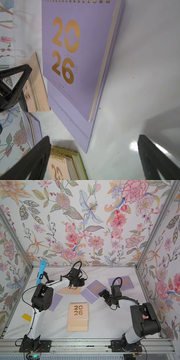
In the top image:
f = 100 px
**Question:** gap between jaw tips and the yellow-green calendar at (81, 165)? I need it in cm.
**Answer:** approx. 13.6 cm

